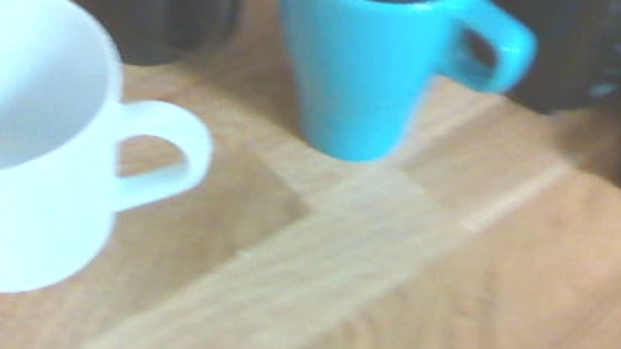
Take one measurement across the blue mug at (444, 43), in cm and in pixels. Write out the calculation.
Real size ≈ 9.8 cm
Edge pixels: (289, 49), (534, 40)
Apparent size = sqrt((534 - 289)^2 + (49 - 40)^2) = 245 px
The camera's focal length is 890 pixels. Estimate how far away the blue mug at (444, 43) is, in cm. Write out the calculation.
Depth = focal length * real size / apparent size = 890 * 9.8 / 245 = 35.6 cm
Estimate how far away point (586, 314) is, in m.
0.378
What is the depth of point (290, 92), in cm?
43.8
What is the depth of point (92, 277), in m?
0.365
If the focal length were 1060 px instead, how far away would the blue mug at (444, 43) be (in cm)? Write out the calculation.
Depth = focal length * real size / apparent size = 1060 * 9.8 / 245 = 42.4 cm
